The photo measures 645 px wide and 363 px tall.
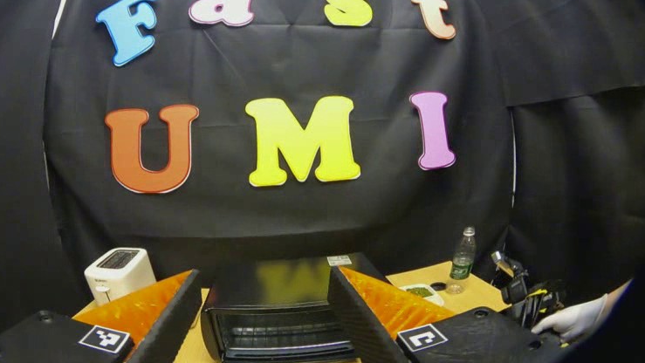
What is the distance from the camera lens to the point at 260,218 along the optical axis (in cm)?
77.3

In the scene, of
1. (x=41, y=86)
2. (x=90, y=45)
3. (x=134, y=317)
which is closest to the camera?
(x=134, y=317)

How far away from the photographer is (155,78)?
2.208ft

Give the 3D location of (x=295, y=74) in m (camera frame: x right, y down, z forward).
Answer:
(-0.072, -0.363, 0.777)

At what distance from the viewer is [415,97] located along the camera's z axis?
841 millimetres

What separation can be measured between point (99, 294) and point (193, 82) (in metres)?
0.708

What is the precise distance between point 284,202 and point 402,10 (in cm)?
88.5

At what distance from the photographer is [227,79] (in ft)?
2.394

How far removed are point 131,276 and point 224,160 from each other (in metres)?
0.435

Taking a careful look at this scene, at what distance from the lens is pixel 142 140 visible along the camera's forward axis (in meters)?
0.678

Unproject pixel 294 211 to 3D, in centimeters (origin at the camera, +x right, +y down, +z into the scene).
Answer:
(-7.8, 9.9, 79.5)

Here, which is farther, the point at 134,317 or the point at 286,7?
the point at 286,7

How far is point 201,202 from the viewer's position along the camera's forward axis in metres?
0.730

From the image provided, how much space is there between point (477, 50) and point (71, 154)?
1572mm

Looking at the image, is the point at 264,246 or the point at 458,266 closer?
the point at 458,266

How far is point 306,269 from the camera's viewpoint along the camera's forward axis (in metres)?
0.525

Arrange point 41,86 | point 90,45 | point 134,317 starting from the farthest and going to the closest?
point 90,45
point 41,86
point 134,317

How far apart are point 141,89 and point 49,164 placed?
44.3 centimetres

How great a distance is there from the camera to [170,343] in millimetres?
82

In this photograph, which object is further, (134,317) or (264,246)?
(264,246)

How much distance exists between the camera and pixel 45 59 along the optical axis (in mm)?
472

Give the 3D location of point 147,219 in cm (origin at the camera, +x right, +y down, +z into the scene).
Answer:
(-50.3, 14.1, 69.2)

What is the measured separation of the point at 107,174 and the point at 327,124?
0.692m
